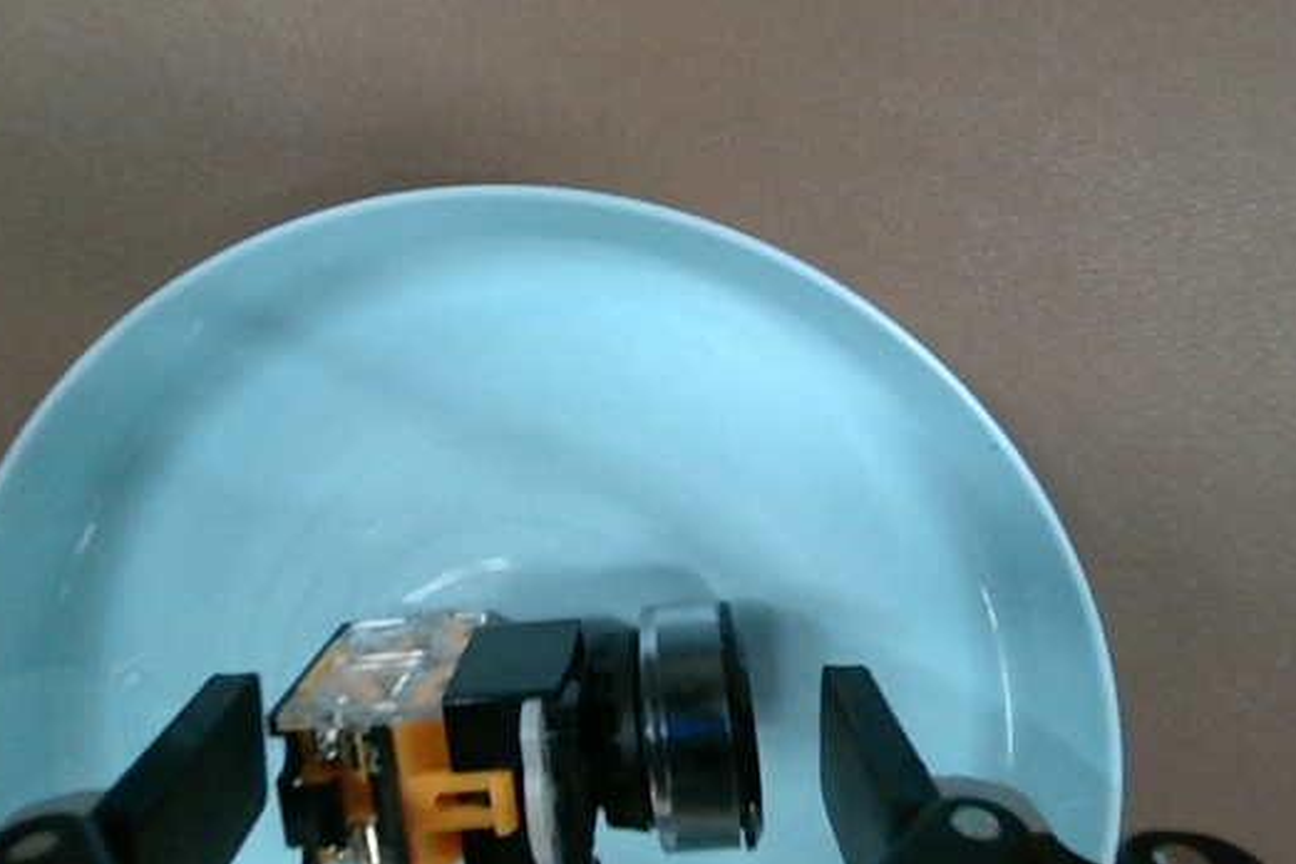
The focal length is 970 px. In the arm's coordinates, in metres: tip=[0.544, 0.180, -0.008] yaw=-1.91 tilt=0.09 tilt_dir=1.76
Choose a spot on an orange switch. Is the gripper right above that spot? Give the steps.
Orange switch: pixel (515, 753)
Going straight down, the gripper lands at: (548, 690)
Offset right in the picture ≈ 0.001 m
Offset up in the picture ≈ 0.009 m (measured parallel to the ground, though from here the point appears below the landing spot)
Picture right, in the arm's axes = (cos(yaw), sin(yaw)) = (cos(-1.91), sin(-1.91)) = (-0.333, -0.943)
Picture up, in the arm's axes = (-sin(yaw), cos(yaw)) = (0.943, -0.333)
Move = offset right × picture right + offset up × picture up = 0.001 × (-0.333, -0.943) + 0.009 × (0.943, -0.333) = (0.008, -0.004) m
Goal = tip + move = (0.544, 0.180) + (0.008, -0.004) = (0.552, 0.176) m
Length of the move = √(0.008² + (-0.004)²) = 0.009 m
Lined up (within 0.02 m)? 0.009 < 0.02, so yes
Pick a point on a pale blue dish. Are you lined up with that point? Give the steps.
Pale blue dish: pixel (180, 463)
Going straight down, the gripper lands at: (548, 690)
Offset right in the picture ≈ -0.062 m
Offset up in the picture ≈ 0.040 m
Picture right, in the arm's axes = (cos(yaw), sin(yaw)) = (cos(-1.91), sin(-1.91)) = (-0.333, -0.943)
Picture up, in the arm's axes = (-sin(yaw), cos(yaw)) = (0.943, -0.333)
Move = offset right × picture right + offset up × picture up = -0.062 × (-0.333, -0.943) + 0.040 × (0.943, -0.333) = (0.058, 0.045) m
Goal = tip + move = (0.544, 0.180) + (0.058, 0.045) = (0.602, 0.225) m
Length of the move = √(0.058² + 0.045²) = 0.073 m
Lined up (within 0.02 m)? 0.073 ≥ 0.02, so no
